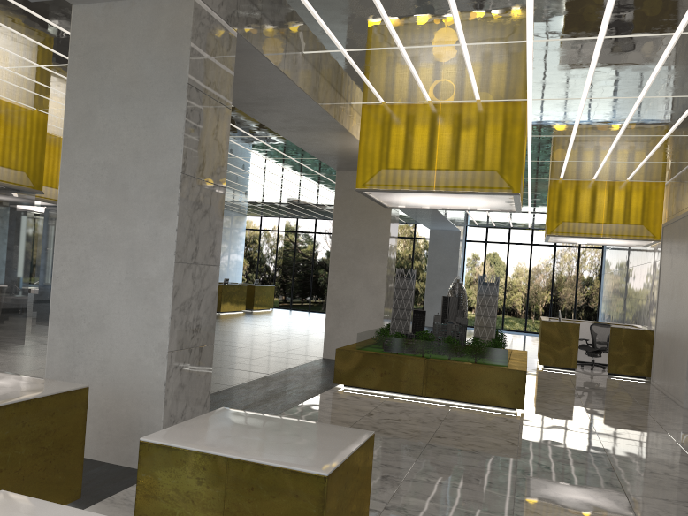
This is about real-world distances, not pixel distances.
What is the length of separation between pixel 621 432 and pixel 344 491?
10707 millimetres

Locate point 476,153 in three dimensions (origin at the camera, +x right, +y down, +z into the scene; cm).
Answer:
(245, -201, 1541)

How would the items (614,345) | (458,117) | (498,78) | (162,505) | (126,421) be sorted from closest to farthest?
(162,505) < (126,421) < (498,78) < (458,117) < (614,345)

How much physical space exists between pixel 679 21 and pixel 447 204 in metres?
7.54

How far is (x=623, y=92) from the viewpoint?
14.4 metres

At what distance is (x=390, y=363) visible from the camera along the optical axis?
52.2ft

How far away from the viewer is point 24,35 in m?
11.7

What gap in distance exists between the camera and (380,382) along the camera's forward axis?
16.0 meters

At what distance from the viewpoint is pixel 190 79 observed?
27.3ft

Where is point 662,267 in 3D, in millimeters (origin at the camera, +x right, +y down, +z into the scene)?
(8622, 270, 23531)

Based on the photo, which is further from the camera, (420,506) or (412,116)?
(412,116)

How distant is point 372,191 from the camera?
622 inches

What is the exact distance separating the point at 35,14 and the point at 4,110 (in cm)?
659

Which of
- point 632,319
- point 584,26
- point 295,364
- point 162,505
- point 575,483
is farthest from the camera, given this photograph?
point 632,319

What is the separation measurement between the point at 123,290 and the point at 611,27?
7336 millimetres

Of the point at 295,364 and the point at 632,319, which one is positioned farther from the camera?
the point at 632,319

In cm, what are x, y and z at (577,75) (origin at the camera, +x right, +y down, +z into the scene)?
(366, -295, 1339)

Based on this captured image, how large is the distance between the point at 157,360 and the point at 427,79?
25.9 ft

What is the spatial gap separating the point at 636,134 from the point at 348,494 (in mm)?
14811

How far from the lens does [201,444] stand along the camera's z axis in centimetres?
492

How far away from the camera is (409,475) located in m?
9.53

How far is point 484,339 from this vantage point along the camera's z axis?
17908 mm
